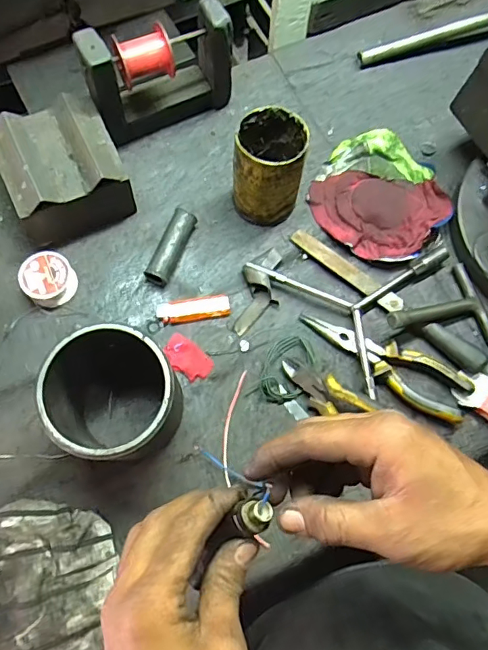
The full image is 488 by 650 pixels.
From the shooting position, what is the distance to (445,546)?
249 mm

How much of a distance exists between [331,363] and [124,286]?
250mm

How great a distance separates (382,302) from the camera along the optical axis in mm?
568

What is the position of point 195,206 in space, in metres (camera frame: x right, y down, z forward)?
(-0.059, -0.144, 0.605)

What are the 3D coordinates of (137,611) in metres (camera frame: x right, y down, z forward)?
(-0.054, 0.146, 0.255)

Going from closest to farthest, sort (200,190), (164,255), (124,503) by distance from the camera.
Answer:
(124,503) < (164,255) < (200,190)

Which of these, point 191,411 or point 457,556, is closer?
point 457,556

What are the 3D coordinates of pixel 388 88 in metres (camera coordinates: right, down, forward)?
(0.200, -0.329, 0.692)

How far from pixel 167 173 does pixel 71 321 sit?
221mm

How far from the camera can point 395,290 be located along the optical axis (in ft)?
1.887

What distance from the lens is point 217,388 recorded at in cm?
54.5

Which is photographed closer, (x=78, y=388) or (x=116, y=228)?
(x=78, y=388)

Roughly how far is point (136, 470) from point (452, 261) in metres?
0.431

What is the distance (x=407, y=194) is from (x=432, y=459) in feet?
1.409

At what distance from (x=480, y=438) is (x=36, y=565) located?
464mm

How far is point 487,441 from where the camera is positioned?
0.531 metres

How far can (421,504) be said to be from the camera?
0.251 m

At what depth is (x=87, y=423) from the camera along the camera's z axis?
1.692 ft

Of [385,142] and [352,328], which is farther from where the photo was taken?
[385,142]

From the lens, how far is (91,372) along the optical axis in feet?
1.694

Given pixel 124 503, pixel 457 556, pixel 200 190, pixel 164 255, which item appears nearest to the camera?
pixel 457 556

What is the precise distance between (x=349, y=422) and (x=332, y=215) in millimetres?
377

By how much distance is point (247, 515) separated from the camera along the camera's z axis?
291 millimetres
